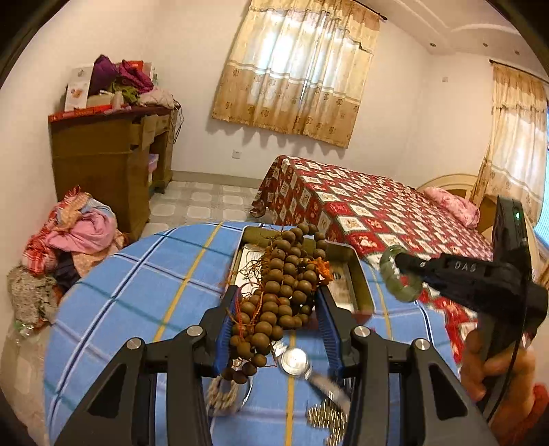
Tell me the depth offset from pixel (285, 266) to pixel (441, 157).
165.8 cm
Work out how far pixel (236, 102) is from the camera's viewpoint.
165.6 cm
how far between pixel (220, 220) and pixel (236, 102)
113.5 cm
What's the depth to pixel (171, 97)?
110.7 cm
What's the depth to pixel (220, 220)?
157.0 cm
please estimate depth for pixel (180, 274)
27.7 cm
what depth is pixel (212, 338) at
7.5 cm
Work out how far pixel (212, 338) is from pixel (171, 97).
161.2 cm
